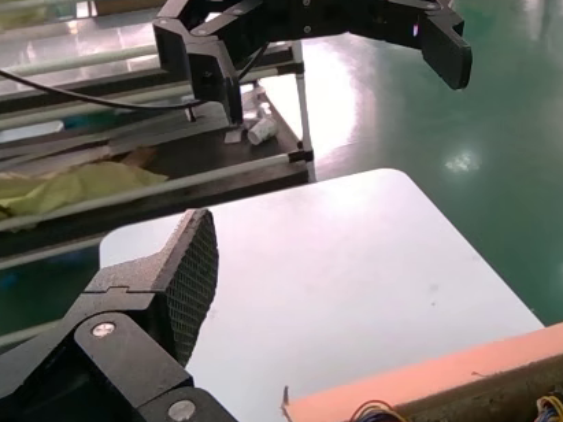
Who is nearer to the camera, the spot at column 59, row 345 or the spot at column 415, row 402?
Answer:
The spot at column 59, row 345.
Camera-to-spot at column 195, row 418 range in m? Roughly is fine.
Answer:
Roughly 0.08 m.
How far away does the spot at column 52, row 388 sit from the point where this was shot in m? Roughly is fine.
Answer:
Roughly 0.10 m.
